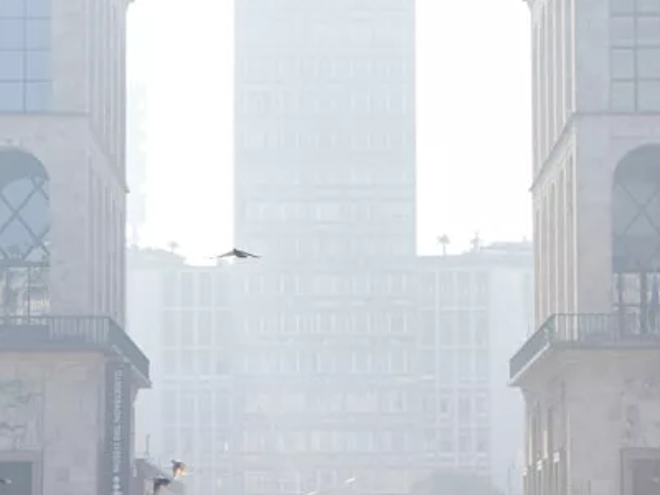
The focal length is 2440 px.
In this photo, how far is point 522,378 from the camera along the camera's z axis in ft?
246

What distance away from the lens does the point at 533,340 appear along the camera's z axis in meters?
70.1

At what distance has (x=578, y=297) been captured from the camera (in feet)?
210

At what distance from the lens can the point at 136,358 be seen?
7067cm

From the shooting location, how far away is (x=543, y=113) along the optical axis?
7563 centimetres

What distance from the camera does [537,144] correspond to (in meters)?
77.9

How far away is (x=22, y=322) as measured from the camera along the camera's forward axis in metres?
61.9

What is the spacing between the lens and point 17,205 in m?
64.4
